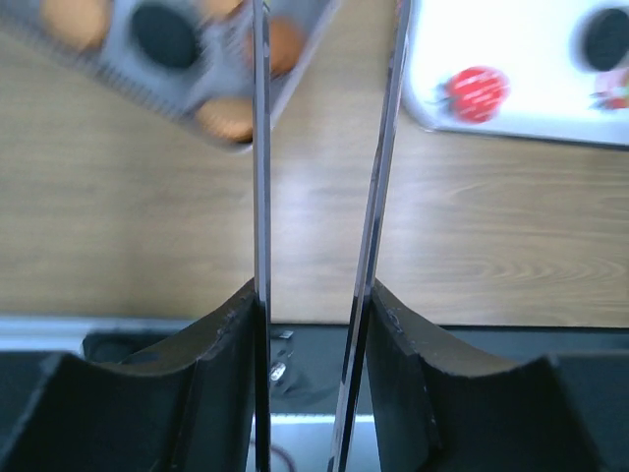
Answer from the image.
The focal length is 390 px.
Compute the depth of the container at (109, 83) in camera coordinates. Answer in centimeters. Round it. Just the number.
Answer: 29
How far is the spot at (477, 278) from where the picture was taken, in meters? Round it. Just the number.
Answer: 0.39
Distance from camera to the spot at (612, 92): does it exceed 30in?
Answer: no
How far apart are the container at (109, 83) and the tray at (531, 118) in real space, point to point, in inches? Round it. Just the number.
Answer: 14
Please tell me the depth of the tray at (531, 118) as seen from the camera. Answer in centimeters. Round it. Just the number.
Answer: 33
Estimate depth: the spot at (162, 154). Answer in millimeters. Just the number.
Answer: 313
